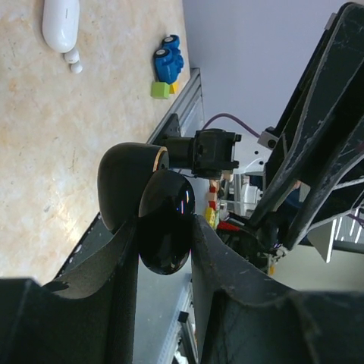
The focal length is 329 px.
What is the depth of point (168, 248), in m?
0.13
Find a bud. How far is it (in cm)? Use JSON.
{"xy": [75, 61], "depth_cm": 36.4}
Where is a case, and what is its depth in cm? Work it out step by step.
Position in the image: (61, 23)
Endpoints: (41, 24), (78, 27)
Apparent size = sqrt((78 - 41)^2 + (27 - 24)^2) = 37 px
Actual size ≈ 3.6 cm
Distance = focal length * actual size / apparent size = 329 * 3.6 / 37 = 32.0 cm
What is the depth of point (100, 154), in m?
0.45
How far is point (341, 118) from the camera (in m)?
0.16
